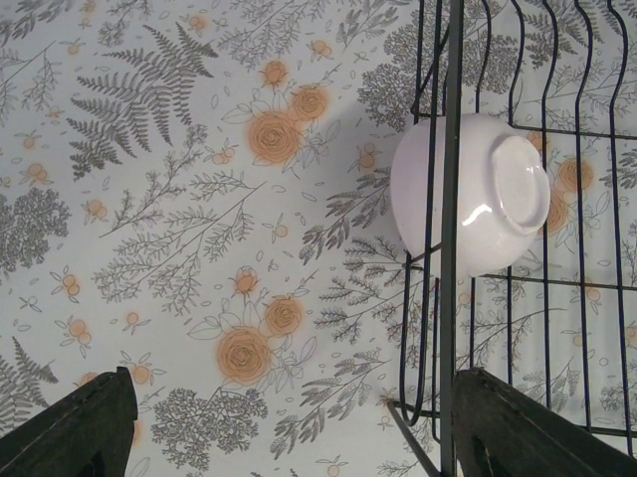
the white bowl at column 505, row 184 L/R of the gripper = right
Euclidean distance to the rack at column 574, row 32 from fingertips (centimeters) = 41.8
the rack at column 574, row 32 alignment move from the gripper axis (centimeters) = right by 24.2, up by 7.7
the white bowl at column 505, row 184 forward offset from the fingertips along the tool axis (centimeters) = 16.5
